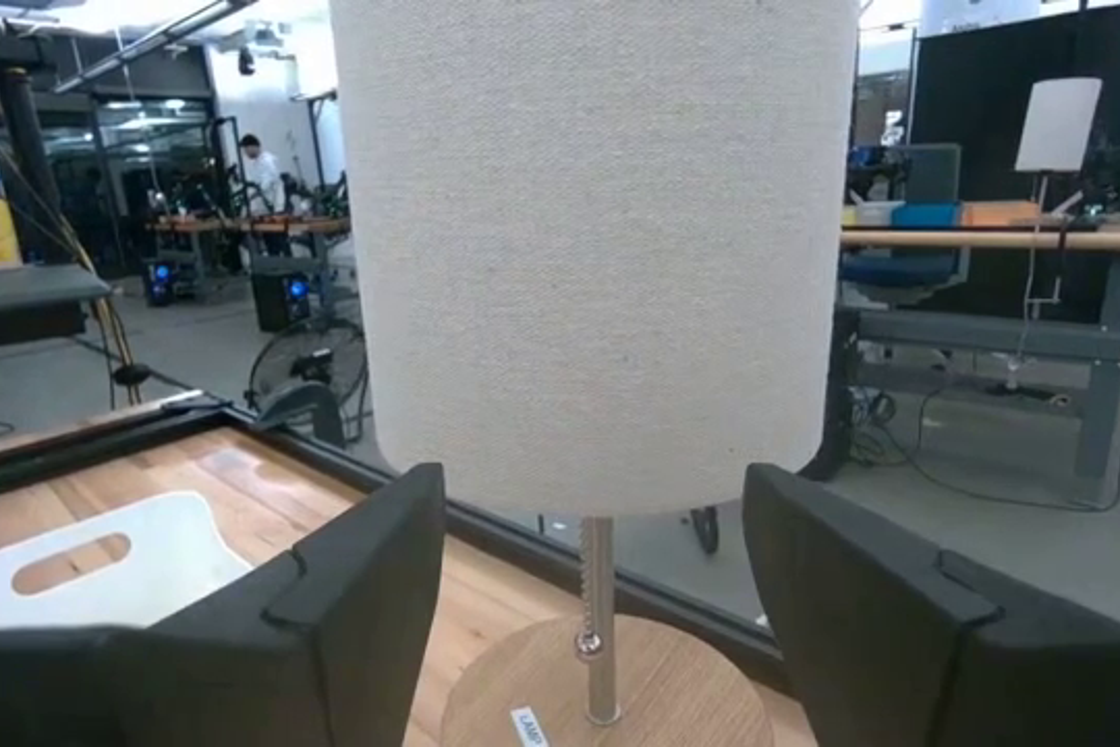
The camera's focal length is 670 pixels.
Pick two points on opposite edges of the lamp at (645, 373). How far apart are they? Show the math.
Real span ≈ 13.4 cm
Edges: (372, 373), (824, 373)
Span in the image = 824 − 372 = 452 px
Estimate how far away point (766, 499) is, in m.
0.10
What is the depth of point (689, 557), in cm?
181.8
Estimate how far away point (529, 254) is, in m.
0.18
